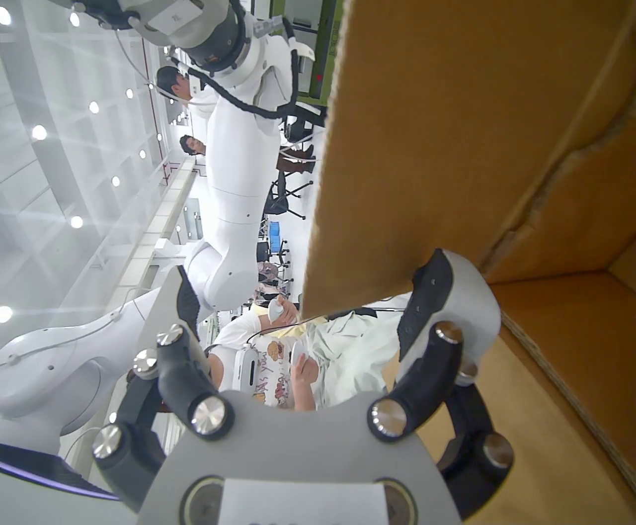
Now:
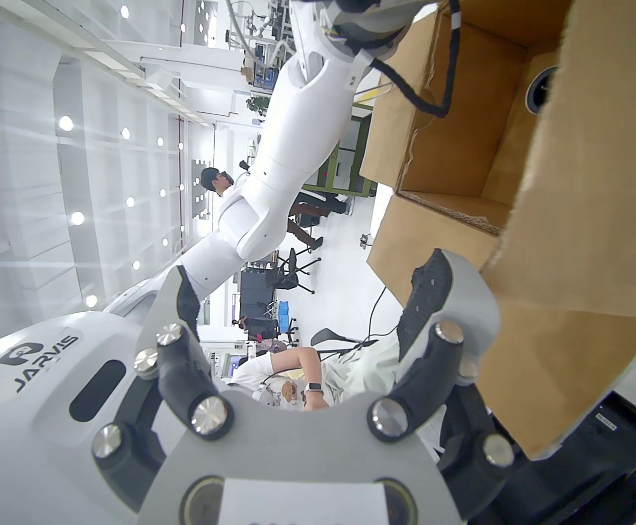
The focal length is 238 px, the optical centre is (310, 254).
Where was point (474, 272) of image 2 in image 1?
on the gripper
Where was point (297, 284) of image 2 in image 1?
[287, 209]
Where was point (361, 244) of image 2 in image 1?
hidden
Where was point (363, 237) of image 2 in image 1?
hidden
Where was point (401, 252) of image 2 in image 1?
hidden
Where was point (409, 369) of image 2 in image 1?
on the gripper
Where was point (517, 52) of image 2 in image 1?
out of view
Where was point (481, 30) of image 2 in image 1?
out of view
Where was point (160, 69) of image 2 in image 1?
out of view
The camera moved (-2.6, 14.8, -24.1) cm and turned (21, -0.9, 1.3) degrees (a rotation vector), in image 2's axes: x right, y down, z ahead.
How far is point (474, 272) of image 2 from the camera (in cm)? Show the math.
In image 1: it moves with the camera, so can't triangulate
Depth ≈ 8.2 cm
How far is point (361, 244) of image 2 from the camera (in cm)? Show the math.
In image 1: hidden, so can't triangulate
Depth ≈ 216.2 cm
